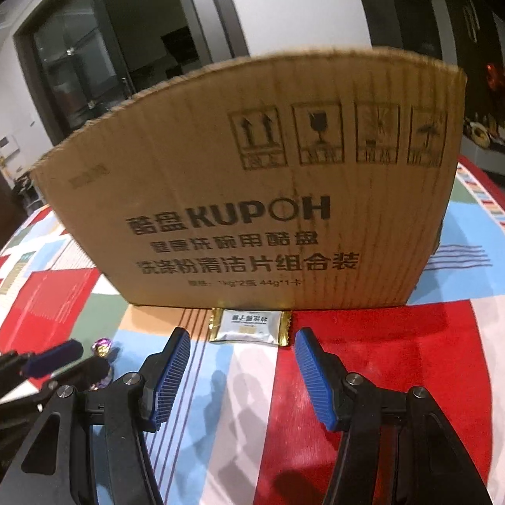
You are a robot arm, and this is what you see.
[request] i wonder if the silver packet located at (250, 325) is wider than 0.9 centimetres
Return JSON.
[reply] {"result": true}
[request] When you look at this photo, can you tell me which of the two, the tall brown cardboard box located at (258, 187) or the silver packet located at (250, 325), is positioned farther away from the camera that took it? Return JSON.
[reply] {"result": "silver packet"}
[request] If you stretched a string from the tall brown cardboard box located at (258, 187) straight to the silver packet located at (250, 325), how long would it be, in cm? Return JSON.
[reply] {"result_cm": 10}
